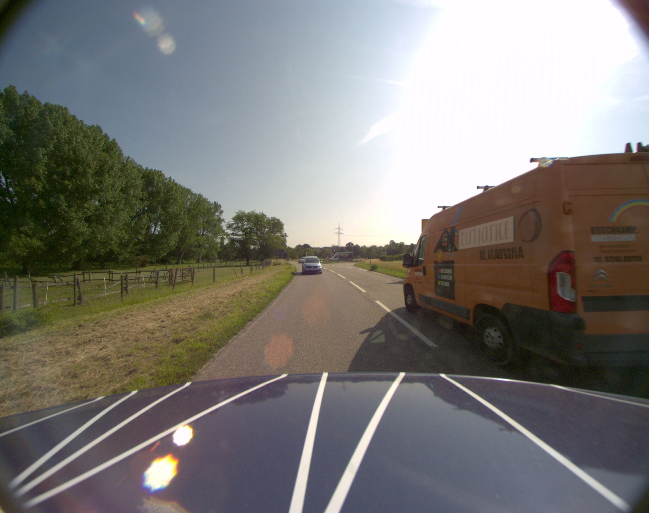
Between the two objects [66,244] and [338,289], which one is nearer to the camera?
[338,289]

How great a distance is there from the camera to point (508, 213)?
2.83 m

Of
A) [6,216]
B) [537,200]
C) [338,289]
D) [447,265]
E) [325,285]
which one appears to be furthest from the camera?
[6,216]

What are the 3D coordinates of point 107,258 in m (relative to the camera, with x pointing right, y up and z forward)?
(-62.55, 0.28, 65.18)

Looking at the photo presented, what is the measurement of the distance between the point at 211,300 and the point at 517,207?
949 centimetres

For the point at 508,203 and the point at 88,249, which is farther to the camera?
the point at 88,249

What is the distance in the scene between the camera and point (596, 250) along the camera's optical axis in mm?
1880

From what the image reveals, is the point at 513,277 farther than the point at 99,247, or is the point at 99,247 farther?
the point at 99,247

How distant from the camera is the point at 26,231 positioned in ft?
114

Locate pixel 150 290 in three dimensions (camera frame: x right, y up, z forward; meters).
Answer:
(-12.86, -2.30, 16.73)

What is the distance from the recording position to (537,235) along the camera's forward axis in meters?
2.41

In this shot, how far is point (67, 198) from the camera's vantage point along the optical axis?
39.1 meters

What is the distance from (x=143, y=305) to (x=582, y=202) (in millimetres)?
13883

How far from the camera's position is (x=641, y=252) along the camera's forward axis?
1601 mm

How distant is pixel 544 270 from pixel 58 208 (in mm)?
58354

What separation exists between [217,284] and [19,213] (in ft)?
141

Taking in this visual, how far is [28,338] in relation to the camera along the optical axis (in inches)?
242

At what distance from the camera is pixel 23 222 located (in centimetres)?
3551

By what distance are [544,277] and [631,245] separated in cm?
70

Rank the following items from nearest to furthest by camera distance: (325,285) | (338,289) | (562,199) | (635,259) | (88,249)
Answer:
(635,259) → (562,199) → (338,289) → (325,285) → (88,249)

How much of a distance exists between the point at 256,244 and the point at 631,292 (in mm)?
73977

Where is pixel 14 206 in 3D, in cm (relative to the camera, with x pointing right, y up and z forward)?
(-4860, 822, 3561)

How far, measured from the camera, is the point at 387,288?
453 inches
